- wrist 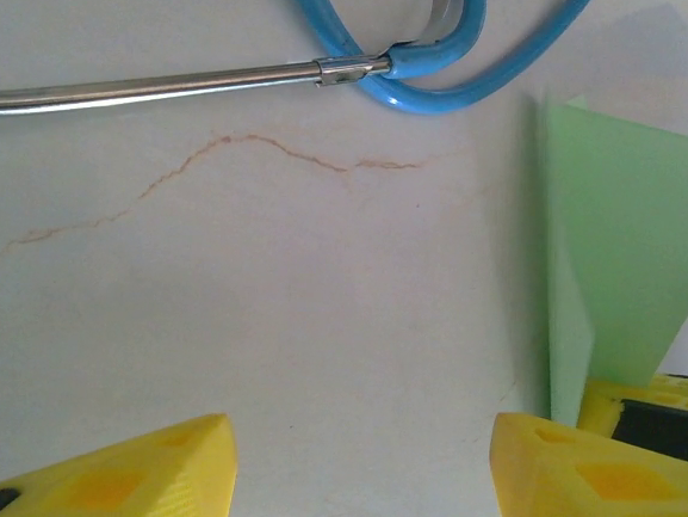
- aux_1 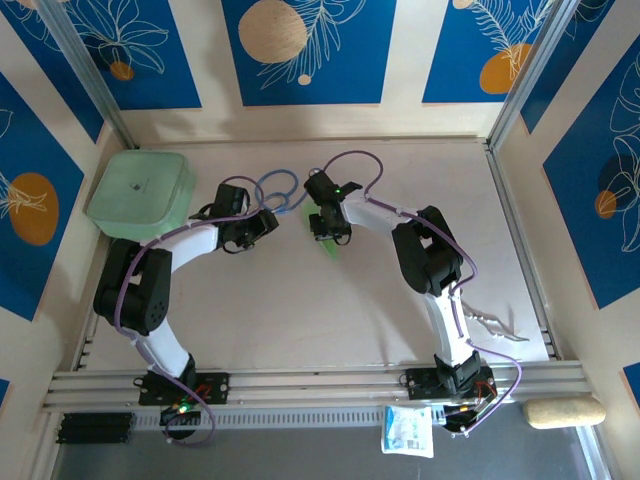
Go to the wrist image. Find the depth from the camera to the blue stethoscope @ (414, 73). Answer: 14.2 cm
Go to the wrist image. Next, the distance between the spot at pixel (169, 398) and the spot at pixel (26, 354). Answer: 3.5 cm
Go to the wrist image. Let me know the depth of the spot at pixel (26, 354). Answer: 10.6 cm
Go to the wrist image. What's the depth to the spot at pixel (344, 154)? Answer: 14.7 cm
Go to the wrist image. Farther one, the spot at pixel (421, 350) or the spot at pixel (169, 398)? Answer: the spot at pixel (421, 350)
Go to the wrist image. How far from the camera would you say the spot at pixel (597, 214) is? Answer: 20.8 cm
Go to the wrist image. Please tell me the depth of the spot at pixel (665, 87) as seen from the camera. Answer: 25.6 cm
